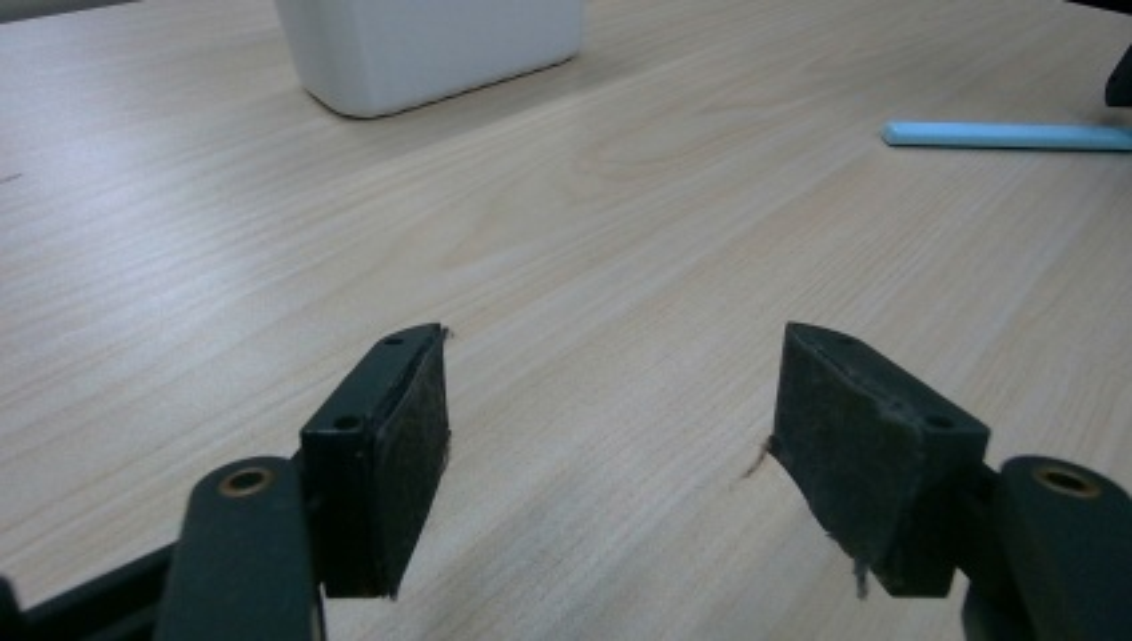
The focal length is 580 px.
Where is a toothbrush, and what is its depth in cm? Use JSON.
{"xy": [1002, 132], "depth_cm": 25.2}
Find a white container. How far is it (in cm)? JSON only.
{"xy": [428, 46], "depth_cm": 24.6}
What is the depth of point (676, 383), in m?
0.155
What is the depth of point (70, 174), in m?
0.216
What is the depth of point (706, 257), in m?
0.193
